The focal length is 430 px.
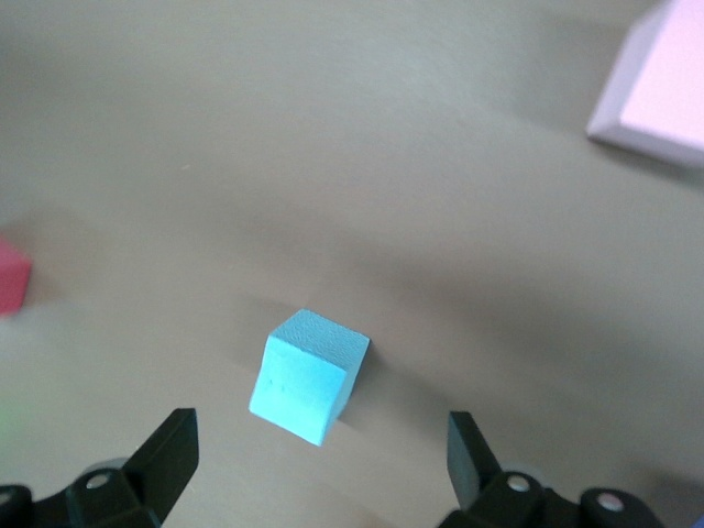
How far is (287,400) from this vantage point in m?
0.290

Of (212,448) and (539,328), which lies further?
(212,448)

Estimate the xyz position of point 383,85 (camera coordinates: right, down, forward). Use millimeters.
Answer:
(19, -122, 287)

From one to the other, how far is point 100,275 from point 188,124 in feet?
0.548

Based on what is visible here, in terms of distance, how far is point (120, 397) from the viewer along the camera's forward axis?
41.2 centimetres

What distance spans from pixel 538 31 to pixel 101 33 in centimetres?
32.7

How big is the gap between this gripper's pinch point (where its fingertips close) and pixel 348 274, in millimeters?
167

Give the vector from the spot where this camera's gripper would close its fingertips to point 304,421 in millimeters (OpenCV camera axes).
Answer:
(-24, 47, 125)

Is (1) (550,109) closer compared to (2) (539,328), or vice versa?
(1) (550,109)

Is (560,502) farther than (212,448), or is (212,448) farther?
(212,448)

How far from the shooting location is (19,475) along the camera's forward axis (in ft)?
1.567

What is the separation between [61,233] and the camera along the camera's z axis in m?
0.390

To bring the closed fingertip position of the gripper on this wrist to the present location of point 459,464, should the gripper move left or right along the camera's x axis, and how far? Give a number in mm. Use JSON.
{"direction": "right", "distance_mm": 43}

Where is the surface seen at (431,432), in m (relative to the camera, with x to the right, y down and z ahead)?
(0.060, 0.129, 0.328)

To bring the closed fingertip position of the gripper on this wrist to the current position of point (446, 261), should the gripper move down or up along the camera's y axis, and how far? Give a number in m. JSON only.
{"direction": "up", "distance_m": 0.063}

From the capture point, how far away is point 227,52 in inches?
12.28

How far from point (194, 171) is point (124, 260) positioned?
11.0 cm

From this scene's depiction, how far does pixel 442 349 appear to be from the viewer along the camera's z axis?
31.3 cm

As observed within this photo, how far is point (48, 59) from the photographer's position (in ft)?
1.165

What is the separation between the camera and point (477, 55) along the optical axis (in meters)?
0.268

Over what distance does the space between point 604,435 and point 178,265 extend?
13.77 inches

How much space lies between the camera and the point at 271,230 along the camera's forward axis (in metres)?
0.332

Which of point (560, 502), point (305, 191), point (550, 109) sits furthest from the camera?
point (305, 191)

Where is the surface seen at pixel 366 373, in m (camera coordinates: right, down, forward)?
(0.010, 0.085, 0.334)

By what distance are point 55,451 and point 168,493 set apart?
17.39 inches

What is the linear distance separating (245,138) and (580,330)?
27.4 cm

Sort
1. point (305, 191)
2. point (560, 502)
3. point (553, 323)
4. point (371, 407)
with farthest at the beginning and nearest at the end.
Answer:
point (371, 407)
point (305, 191)
point (553, 323)
point (560, 502)
